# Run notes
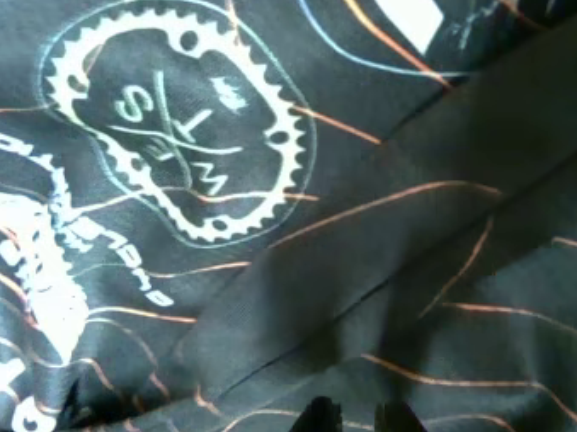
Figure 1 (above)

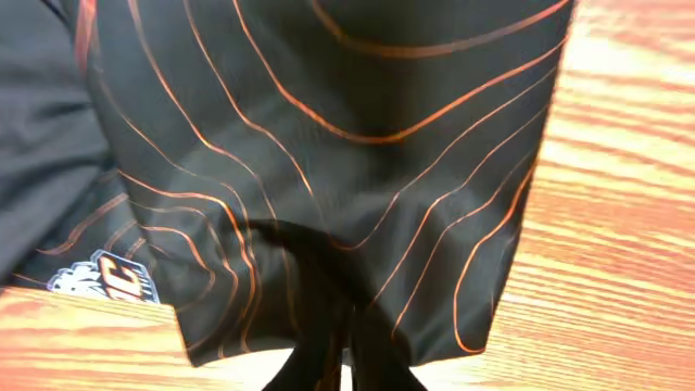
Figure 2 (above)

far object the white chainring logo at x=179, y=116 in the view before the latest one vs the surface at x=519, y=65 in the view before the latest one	The white chainring logo at x=179, y=116 in the view before the latest one.
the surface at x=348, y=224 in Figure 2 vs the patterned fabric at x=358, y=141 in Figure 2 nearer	The patterned fabric at x=358, y=141 in Figure 2.
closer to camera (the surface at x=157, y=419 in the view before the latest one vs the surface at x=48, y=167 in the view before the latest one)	The surface at x=48, y=167 in the view before the latest one.
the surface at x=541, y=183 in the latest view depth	5 inches.
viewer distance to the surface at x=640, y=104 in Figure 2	5 inches.
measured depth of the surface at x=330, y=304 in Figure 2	6 inches.
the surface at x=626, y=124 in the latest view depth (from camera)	5 inches.
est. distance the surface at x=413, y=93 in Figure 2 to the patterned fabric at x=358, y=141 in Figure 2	1 inch.
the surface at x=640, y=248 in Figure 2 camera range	6 inches.
